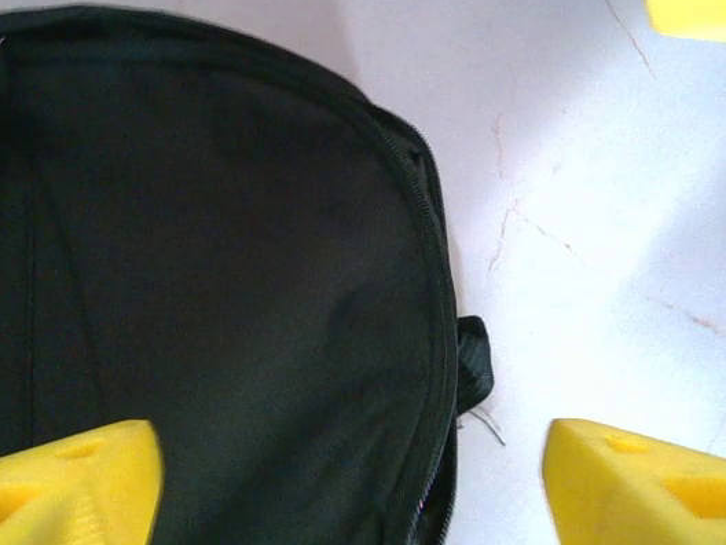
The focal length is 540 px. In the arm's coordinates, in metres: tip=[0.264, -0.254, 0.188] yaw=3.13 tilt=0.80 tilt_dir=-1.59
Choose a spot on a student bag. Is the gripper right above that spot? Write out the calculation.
Student bag: at (205, 263)
Going straight down, the gripper lands at: (350, 445)
Error right in the image ≈ -0.057 m
Error up in the image ≈ 0.068 m
Image right, in the arm's axes = (cos(yaw), sin(yaw)) = (cos(3.13), sin(3.13)) = (-1.000, 0.012)
Image up, in the arm's axes = (-sin(yaw), cos(yaw)) = (-0.012, -1.000)
Move = error right × image right + error up × image up = -0.057 × (-1.000, 0.012) + 0.068 × (-0.012, -1.000) = (0.056, -0.069) m
Goal = tip + move = (0.264, -0.254) + (0.056, -0.069) = (0.320, -0.323) m
Distance to move = √(0.056² + (-0.069)²) = 0.089 m
Lined up (within 0.02 m)? 0.089 ≥ 0.02, so no
